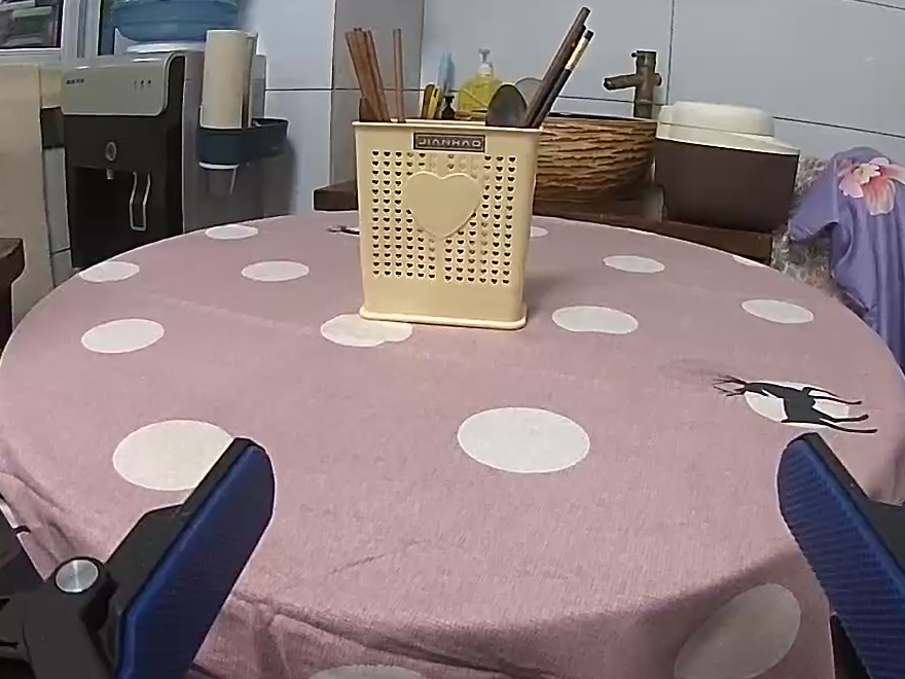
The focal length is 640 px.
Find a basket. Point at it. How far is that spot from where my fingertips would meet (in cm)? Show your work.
Where the fingertips would meet: at (530, 435), depth ≈ 12.9 cm
Basket: at (446, 193), depth ≈ 46.5 cm
Ahead = object depth − fingertip depth = 46.5 − 12.9 = 33.6 cm
Right of the fingertips ≈ -5.9 cm
Down from the fingertips ≈ -8.6 cm
Total distance = √(ahead² + right² + down²) = √(33.6² + (-5.9)² + (-8.6)²) = 35.2 cm
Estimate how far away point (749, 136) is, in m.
0.882
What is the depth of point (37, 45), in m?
0.929
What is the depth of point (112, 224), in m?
1.006
